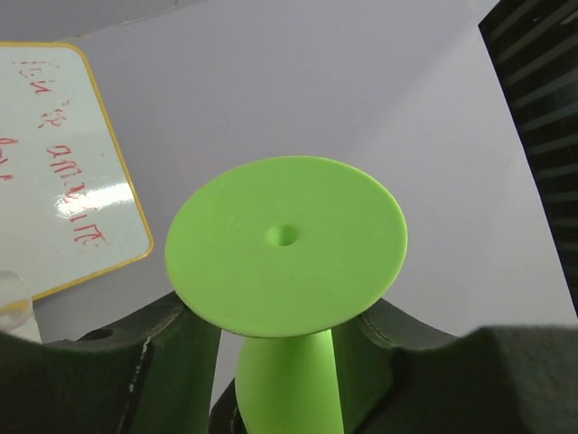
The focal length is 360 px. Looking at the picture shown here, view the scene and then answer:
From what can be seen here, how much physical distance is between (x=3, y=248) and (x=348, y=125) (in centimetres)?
57.3

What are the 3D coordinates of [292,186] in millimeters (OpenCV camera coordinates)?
(0, -12, 118)

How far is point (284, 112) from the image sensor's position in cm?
67.6

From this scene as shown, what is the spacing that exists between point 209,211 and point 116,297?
0.647 meters

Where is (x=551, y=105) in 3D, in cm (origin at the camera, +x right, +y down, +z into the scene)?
(143.4, -64.1, 193.5)

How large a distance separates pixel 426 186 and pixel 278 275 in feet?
2.058

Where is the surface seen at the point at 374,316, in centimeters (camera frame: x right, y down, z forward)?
(2.0, 2.3, 8.7)

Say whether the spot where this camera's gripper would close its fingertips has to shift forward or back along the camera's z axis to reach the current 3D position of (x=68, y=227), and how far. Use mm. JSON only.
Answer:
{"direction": "forward", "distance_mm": 360}

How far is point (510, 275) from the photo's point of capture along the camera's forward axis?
0.658 m

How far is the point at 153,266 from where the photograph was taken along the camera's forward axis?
0.668m

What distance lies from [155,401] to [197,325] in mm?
30

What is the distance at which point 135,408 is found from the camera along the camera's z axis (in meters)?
0.063

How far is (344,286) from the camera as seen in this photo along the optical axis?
9.3 centimetres

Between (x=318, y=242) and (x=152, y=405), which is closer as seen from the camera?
(x=152, y=405)

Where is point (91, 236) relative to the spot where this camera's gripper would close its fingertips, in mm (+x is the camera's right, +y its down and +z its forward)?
(-294, 4, 378)

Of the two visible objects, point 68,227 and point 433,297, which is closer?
point 68,227

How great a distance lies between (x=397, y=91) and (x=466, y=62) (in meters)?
0.145

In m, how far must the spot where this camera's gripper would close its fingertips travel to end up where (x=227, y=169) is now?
0.552

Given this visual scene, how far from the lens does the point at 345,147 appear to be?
669 millimetres

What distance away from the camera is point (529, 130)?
211.9 cm

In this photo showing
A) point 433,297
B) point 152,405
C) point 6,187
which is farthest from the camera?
point 433,297

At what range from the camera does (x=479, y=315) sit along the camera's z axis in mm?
656

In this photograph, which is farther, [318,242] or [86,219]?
[86,219]

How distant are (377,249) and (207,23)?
2.394 feet

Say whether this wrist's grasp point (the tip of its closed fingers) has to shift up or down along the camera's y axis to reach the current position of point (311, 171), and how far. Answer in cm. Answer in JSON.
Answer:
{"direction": "up", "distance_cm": 3.6}

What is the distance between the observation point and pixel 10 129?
1.569 feet

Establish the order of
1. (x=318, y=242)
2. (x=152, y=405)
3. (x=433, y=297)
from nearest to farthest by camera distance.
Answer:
(x=152, y=405), (x=318, y=242), (x=433, y=297)
